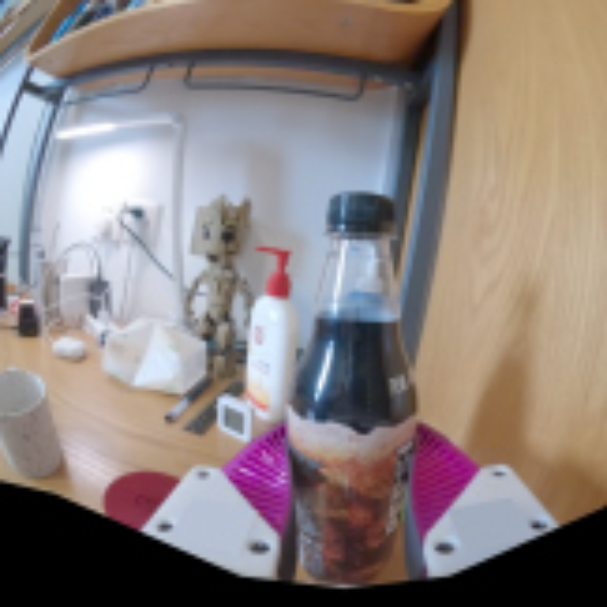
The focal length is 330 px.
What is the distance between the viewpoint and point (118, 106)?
54.6 cm

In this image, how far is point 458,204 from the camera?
323mm

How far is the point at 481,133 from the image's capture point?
26.6 cm

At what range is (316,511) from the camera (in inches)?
4.33

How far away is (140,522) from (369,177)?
61.1 cm

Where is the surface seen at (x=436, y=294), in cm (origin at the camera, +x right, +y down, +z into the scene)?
(15.8, -1.1, 36.9)

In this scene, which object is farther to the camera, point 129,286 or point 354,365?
point 129,286

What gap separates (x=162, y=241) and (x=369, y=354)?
60.2cm

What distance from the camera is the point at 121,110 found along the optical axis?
54.8cm

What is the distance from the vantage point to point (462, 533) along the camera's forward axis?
0.06 m

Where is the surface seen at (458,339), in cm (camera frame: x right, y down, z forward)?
(14.9, 3.6, 29.1)

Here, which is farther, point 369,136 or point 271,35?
point 369,136

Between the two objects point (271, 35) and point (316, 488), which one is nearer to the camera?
point (316, 488)

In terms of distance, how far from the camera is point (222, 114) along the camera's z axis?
551 millimetres

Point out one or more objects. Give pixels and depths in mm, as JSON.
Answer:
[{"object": "wood counter", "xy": [114, 466], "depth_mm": 237}, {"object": "bottle", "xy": [354, 399], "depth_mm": 100}]

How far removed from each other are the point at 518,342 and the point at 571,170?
123 millimetres

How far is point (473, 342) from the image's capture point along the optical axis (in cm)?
26.0

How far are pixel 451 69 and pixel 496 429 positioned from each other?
1.394 ft
